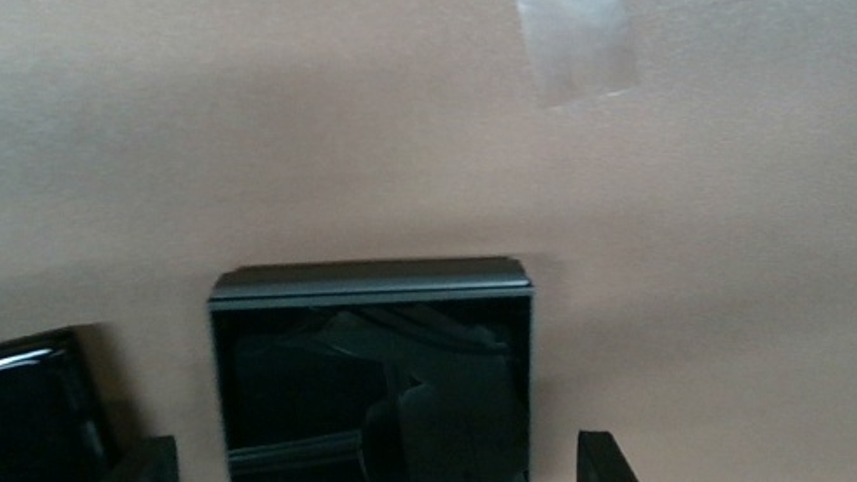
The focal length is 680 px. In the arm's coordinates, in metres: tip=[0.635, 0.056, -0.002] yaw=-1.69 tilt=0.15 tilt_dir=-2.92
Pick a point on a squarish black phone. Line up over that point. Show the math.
Squarish black phone: at (371, 425)
Where the gripper would land: (381, 447)
Gap right in the image: about -0.001 m
Gap up in the image: about 0.011 m
Image right, in the arm's axes = (cos(yaw), sin(yaw)) = (cos(-1.69), sin(-1.69)) = (-0.119, -0.993)
Image up, in the arm's axes = (-sin(yaw), cos(yaw)) = (0.993, -0.119)
Move = gap right * image right + gap up * image up = -0.001 * (-0.119, -0.993) + 0.011 * (0.993, -0.119) = (0.011, 0.000) m
Target = tip + move = (0.635, 0.056) + (0.011, 0.000) = (0.646, 0.056) m
Length of the move = sqrt(0.011^2 + 0.000^2) = 0.011 m
Lined up before moving (within 0.02 m)? 0.011 < 0.02, so yes
